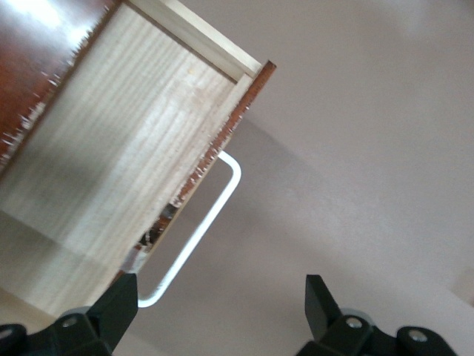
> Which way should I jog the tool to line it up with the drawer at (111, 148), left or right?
Left.
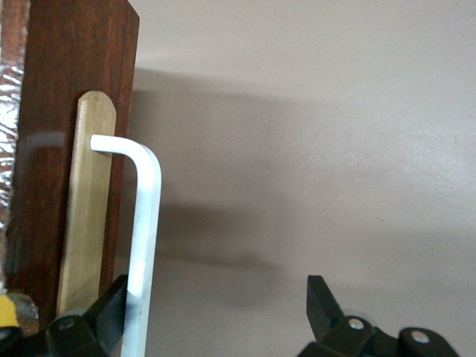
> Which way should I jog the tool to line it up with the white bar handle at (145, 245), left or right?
Left.
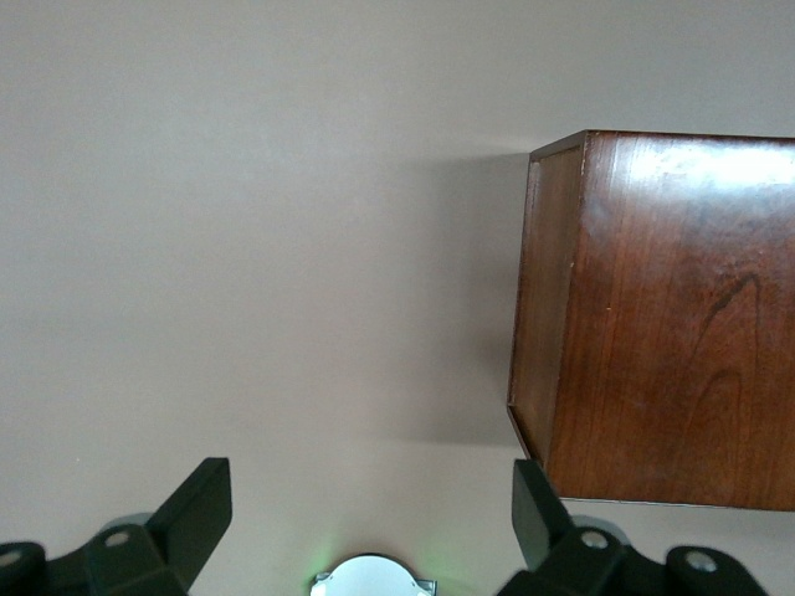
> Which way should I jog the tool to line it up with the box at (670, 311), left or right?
Right.
